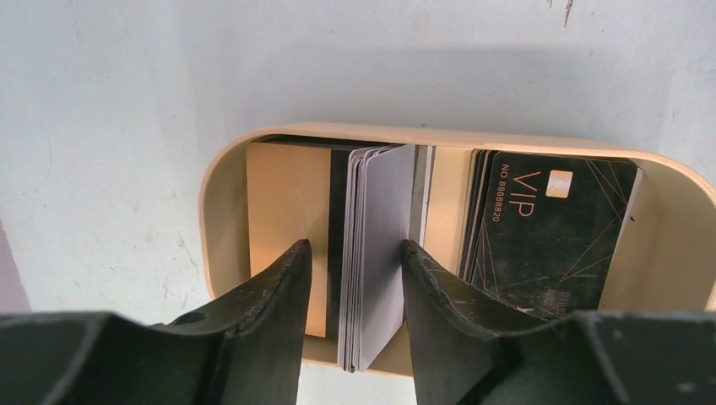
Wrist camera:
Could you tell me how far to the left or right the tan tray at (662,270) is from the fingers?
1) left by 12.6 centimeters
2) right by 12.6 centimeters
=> 2
